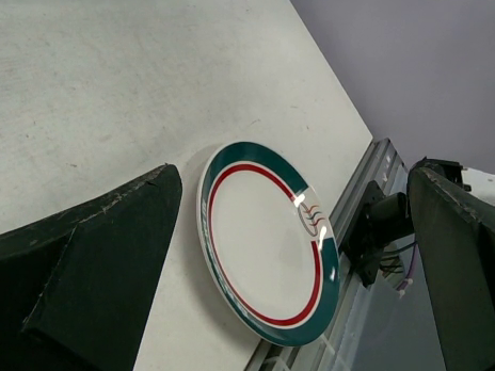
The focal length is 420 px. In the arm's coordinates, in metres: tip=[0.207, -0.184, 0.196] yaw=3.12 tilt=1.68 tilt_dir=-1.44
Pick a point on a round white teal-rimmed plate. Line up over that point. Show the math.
Round white teal-rimmed plate: at (267, 237)
Spot straight below the gripper: (25, 320)
Gap right in the image ≈ 0.167 m
Gap up in the image ≈ 0.145 m
Image right, in the arm's axes = (cos(yaw), sin(yaw)) = (cos(3.12), sin(3.12)) = (-1.000, 0.022)
Image up, in the arm's axes = (-sin(yaw), cos(yaw)) = (-0.022, -1.000)
Move = gap right * image right + gap up * image up = 0.167 * (-1.000, 0.022) + 0.145 * (-0.022, -1.000) = (-0.170, -0.141) m
Target = tip + move = (0.207, -0.184) + (-0.170, -0.141) = (0.037, -0.325) m
Length of the move = sqrt((-0.170)^2 + (-0.141)^2) = 0.221 m
Already lined up (within 0.02 m)? 0.221 >= 0.02, so no
